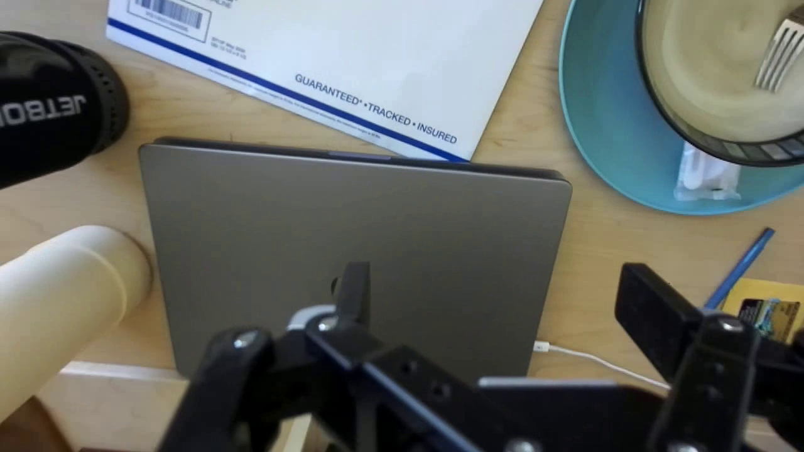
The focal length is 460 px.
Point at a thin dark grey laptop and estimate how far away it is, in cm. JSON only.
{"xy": [269, 214], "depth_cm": 41.1}
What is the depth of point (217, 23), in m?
0.370
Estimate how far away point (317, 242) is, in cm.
42.0
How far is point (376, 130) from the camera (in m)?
0.399
